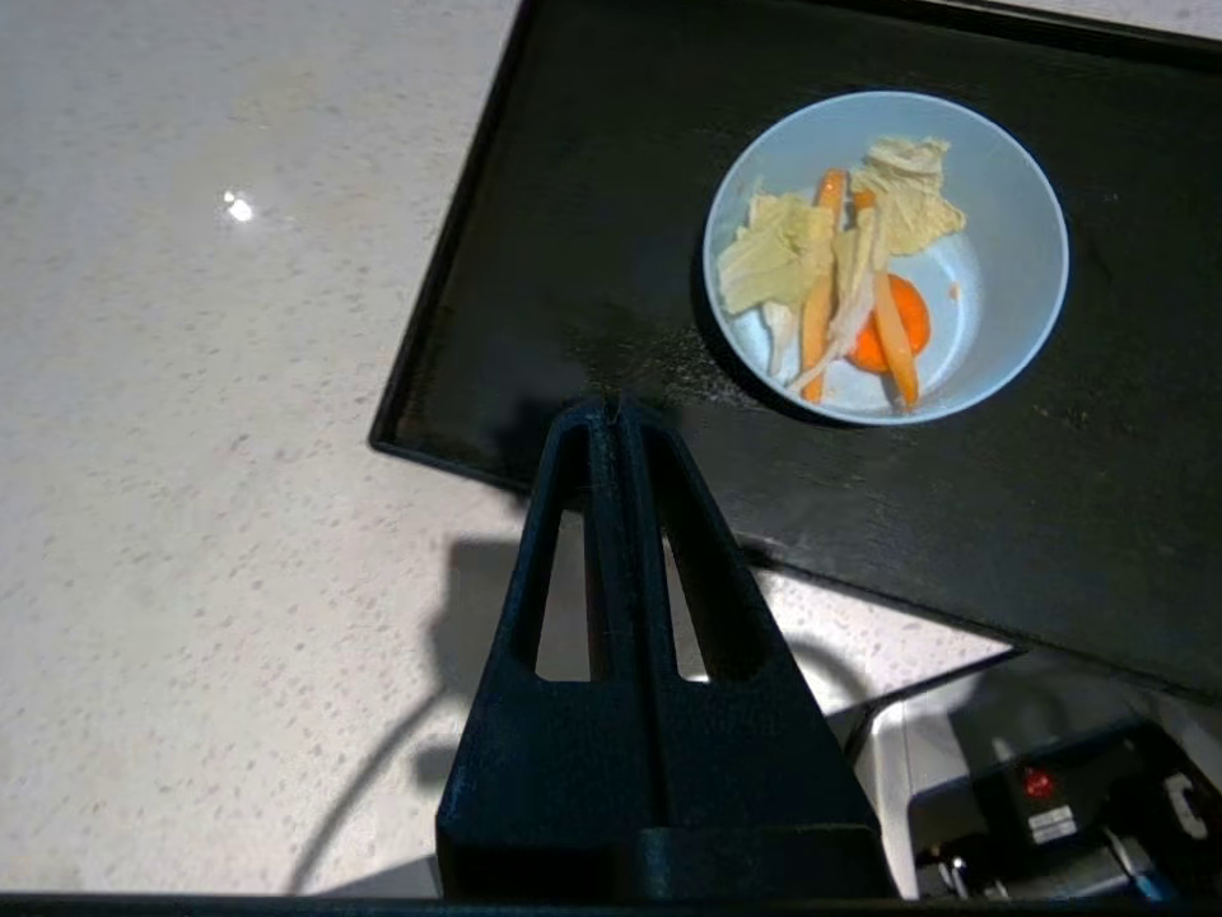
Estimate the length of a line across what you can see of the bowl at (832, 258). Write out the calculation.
Actual size ≈ 12.3 cm
Edges: (703, 258), (1068, 258)
Apparent size = 1068 − 703 = 365 px
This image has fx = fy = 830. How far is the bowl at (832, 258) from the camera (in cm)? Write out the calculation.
Depth = focal length × actual size ÷ apparent size = 830 × 12.3 ÷ 365 = 28.0 cm
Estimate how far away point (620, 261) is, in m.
0.367
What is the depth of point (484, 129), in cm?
37.2
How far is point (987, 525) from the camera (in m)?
0.331
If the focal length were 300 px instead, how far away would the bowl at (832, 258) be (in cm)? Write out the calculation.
Depth = focal length × actual size ÷ apparent size = 300 × 12.3 ÷ 365 = 10.1 cm
